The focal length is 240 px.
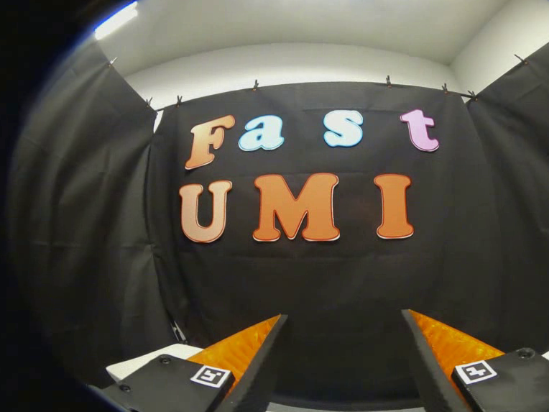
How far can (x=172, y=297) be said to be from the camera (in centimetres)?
120.6

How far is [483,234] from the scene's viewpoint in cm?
75.6

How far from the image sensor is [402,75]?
2044 mm

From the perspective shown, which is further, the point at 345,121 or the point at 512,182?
the point at 345,121

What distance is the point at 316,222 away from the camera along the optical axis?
1.021 m

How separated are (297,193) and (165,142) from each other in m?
1.071

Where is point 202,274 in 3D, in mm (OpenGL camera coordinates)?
(-404, -393, -1168)

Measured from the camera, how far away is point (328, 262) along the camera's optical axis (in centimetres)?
96.9

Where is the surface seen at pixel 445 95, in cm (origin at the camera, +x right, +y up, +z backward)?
(109.4, 94.6, -115.3)

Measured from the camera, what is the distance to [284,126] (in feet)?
4.155

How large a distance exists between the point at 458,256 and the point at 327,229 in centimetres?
62.1

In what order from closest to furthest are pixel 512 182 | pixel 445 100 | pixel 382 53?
pixel 512 182
pixel 445 100
pixel 382 53

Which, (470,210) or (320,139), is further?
(320,139)

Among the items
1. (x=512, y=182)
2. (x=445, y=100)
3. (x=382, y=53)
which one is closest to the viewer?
(x=512, y=182)

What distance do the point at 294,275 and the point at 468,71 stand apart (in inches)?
122.97

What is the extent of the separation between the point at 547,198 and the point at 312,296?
122.2cm

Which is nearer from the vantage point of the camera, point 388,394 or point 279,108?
point 388,394

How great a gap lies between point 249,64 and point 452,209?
2.664 meters

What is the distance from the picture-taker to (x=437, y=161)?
969 mm

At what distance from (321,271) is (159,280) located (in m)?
0.934

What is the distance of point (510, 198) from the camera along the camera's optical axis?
2.320 ft

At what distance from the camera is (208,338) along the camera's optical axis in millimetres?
1138

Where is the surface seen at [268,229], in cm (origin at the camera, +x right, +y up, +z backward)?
(-3.0, -11.9, -108.2)
